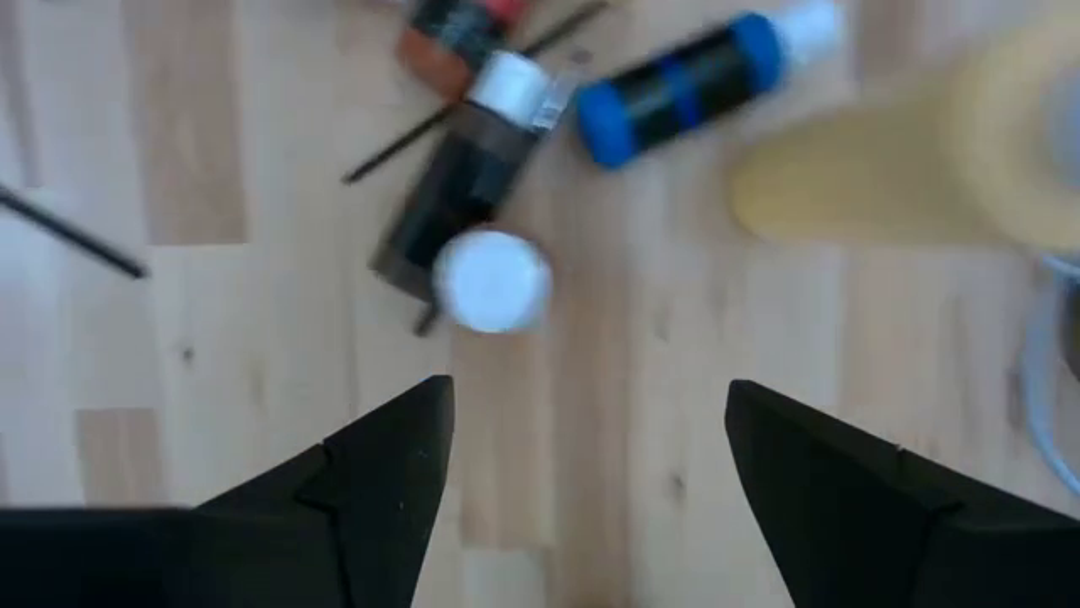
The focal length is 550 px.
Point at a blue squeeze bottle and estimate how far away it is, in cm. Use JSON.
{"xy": [685, 88], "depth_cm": 20.3}
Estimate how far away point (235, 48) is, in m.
0.23
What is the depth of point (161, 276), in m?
0.24
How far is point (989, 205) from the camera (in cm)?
10.6
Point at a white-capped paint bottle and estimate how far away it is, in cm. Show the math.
Position in the image: (491, 281)
Edges: (480, 331), (502, 230)
Size in pixels = sqrt((502 - 480)**2 + (331 - 230)**2) = 103 px
True size ~ 2.7 cm
Depth = focal length * true size / size in pixels = 550 * 2.7 / 103 = 14.4 cm
